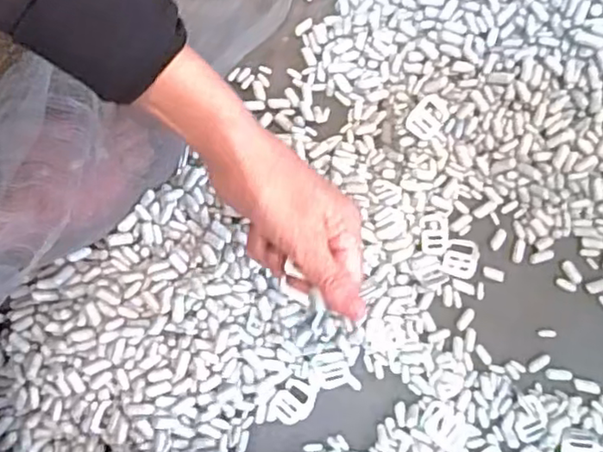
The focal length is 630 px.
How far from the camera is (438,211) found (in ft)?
1.673

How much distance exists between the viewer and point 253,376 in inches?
18.84

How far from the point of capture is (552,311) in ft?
1.664

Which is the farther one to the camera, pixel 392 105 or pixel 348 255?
pixel 392 105

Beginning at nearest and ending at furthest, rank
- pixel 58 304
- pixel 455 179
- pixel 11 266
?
1. pixel 11 266
2. pixel 58 304
3. pixel 455 179

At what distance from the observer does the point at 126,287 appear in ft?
1.536

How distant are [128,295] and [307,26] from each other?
0.275 m

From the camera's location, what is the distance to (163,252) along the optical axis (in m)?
0.484

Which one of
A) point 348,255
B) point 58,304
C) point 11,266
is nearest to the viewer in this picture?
point 348,255

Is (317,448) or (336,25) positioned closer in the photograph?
(317,448)

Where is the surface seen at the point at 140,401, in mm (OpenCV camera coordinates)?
(-118, 128, 453)

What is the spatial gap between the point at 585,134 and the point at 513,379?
7.83 inches

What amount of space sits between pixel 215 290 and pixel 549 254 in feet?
0.891

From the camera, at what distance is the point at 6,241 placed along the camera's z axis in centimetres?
39.4

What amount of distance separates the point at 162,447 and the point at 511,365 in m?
0.273

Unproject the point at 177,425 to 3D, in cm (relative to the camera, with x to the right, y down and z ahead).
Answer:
(-9.1, 14.6, 45.6)

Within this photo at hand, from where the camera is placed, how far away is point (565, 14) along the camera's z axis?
1.531 feet

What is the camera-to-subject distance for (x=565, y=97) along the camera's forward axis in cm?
48.3

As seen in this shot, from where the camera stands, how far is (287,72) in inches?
21.30

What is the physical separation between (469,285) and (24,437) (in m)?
0.362

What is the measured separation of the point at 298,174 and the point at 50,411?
27.6 centimetres

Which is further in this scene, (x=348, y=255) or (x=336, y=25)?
(x=336, y=25)

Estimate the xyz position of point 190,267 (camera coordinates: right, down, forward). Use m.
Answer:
(-0.085, 0.032, 0.475)
